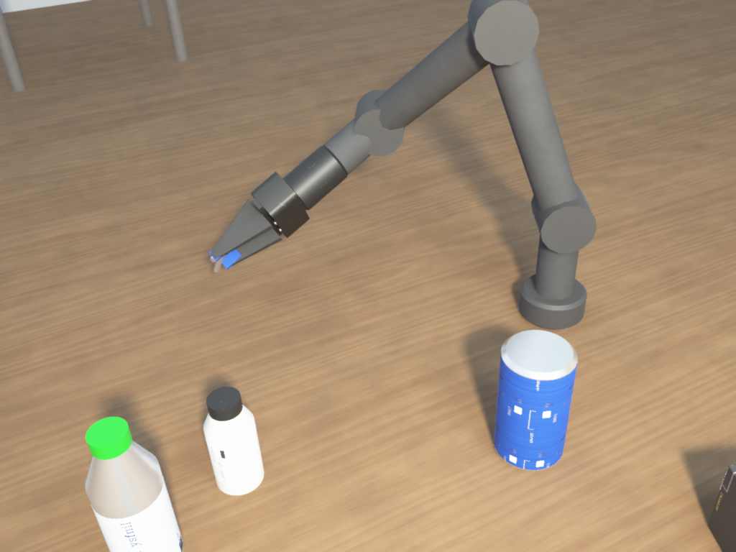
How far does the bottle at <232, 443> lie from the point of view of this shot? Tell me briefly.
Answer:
Looks like 0.627 m.
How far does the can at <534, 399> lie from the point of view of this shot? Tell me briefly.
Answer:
Looks like 0.618 m.
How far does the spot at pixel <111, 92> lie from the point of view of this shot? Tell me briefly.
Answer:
Looks like 1.600 m.
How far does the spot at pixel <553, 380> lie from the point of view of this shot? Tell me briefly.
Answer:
Looks like 0.605 m.
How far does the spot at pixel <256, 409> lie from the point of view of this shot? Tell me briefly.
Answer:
Looks like 0.756 m.
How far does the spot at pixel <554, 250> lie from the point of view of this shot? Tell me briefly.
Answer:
Looks like 0.785 m.
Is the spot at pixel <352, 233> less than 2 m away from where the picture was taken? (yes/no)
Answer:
Yes.
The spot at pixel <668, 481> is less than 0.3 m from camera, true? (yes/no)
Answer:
No.
